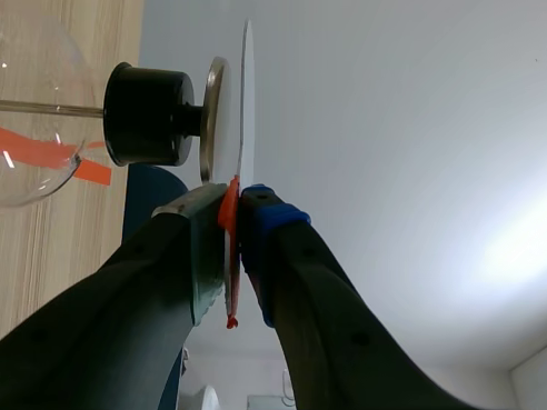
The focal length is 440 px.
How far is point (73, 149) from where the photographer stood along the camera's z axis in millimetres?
162

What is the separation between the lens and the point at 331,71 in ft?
3.82

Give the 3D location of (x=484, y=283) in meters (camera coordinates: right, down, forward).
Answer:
(0.928, 0.347, 1.908)

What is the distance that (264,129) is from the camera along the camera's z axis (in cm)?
132.3

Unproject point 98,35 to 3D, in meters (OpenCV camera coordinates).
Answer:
(-0.173, -0.168, 0.423)

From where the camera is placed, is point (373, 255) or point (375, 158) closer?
point (375, 158)

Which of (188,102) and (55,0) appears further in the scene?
(55,0)

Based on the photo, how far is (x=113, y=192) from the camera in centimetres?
50.2

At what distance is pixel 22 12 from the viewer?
0.953 feet

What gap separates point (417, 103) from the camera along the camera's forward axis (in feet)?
4.03

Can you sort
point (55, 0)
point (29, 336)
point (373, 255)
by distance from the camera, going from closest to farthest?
point (29, 336)
point (55, 0)
point (373, 255)

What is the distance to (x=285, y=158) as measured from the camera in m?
1.41

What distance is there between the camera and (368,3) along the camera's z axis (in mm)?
1021

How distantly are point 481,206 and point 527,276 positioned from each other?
55.4cm

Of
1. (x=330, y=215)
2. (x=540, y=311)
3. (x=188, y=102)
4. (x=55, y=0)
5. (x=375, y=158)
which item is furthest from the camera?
(x=540, y=311)

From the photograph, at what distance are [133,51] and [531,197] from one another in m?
1.45

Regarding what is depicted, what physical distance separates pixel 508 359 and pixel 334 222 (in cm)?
161.4

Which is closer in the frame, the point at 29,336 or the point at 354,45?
the point at 29,336

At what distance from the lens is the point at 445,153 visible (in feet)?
4.47

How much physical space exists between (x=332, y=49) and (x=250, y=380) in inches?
80.73

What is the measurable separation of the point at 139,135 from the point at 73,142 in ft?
0.08

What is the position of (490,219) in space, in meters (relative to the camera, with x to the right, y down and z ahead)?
(0.801, 0.053, 1.589)

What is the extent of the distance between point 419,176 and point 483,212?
0.32 metres
